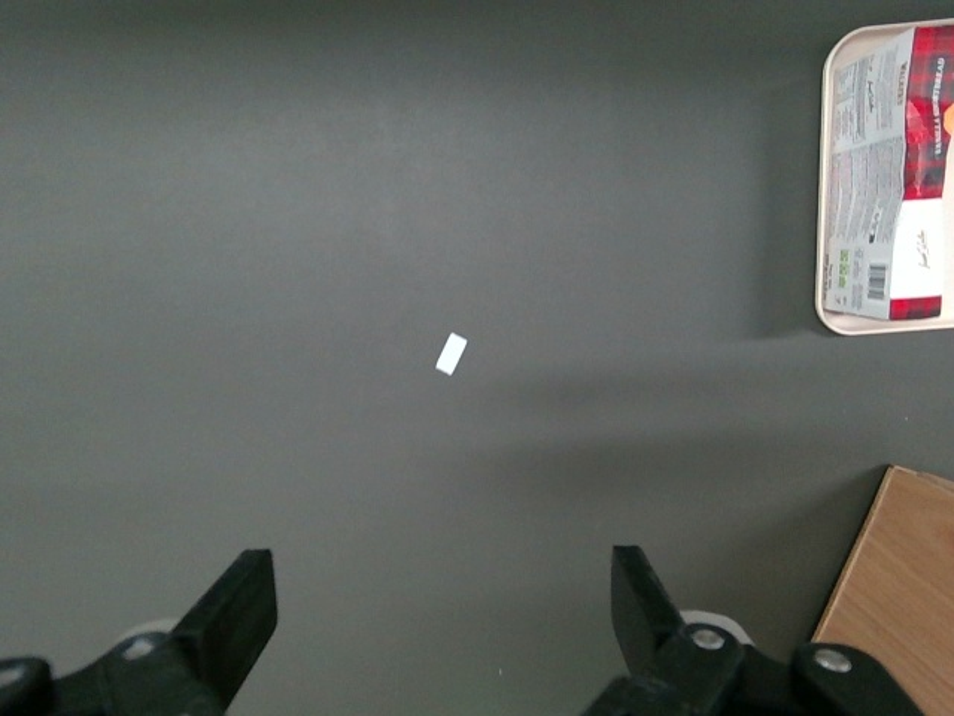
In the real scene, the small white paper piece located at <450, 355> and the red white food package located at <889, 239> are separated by 377 mm, point to point.
